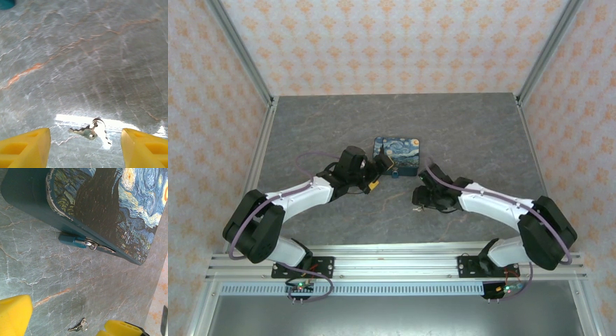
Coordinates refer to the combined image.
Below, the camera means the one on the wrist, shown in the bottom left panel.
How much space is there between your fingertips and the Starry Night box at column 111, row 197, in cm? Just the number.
7.6

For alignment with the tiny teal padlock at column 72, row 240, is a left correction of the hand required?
yes

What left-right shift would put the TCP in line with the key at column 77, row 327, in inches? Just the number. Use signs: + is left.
1.5

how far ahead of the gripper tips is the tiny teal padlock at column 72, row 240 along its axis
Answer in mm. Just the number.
76

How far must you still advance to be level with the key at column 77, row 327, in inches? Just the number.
3.6

